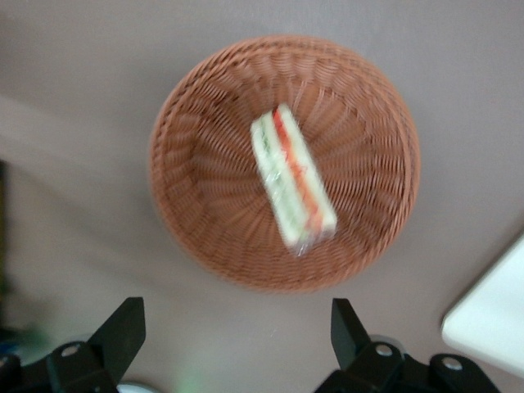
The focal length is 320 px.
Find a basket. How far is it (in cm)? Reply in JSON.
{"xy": [204, 237], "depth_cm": 40.4}
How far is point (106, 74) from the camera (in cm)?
37.1
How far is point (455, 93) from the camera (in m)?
0.34
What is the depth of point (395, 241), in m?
0.42
